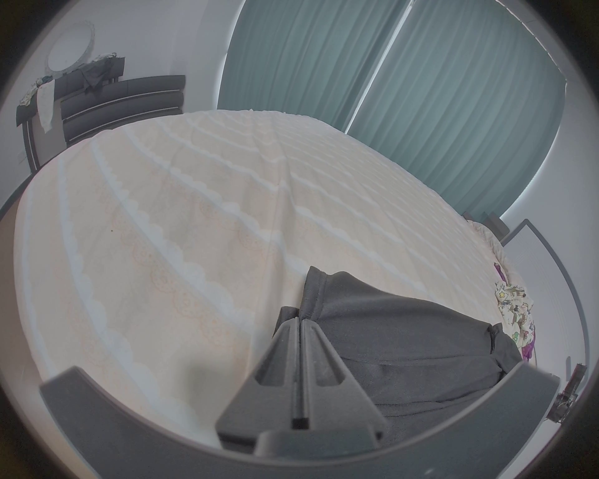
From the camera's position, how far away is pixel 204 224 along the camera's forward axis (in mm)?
141

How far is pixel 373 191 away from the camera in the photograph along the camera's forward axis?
35.7 cm

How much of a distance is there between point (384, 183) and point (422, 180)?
1204mm

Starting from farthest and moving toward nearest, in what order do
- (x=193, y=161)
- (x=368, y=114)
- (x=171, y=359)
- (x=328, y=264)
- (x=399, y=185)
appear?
(x=368, y=114)
(x=399, y=185)
(x=193, y=161)
(x=328, y=264)
(x=171, y=359)

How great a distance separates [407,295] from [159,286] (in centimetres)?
25.5

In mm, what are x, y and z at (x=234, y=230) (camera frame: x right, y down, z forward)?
(-63, -9, 149)

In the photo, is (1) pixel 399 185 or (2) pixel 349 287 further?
(1) pixel 399 185

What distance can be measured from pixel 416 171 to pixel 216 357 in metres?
1.703

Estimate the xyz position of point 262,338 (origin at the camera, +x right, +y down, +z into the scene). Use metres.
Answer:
(-0.025, 0.067, 0.098)

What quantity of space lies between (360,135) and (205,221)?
5.003 feet

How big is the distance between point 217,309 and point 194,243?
6.2 cm

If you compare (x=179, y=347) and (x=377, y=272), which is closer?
(x=179, y=347)

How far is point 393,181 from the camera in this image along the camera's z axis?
0.533 meters

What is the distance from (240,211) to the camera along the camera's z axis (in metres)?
0.168

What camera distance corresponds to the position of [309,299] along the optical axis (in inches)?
4.79

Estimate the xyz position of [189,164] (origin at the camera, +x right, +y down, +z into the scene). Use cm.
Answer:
(-16.2, -11.1, 19.6)

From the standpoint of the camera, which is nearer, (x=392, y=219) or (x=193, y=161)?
(x=193, y=161)

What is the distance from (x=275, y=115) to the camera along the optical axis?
0.615 metres

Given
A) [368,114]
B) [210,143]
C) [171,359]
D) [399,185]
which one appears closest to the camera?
[171,359]

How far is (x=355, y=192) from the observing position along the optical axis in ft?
1.005

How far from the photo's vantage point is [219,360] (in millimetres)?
81

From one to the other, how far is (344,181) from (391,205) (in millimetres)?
132

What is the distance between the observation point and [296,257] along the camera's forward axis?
0.514 feet
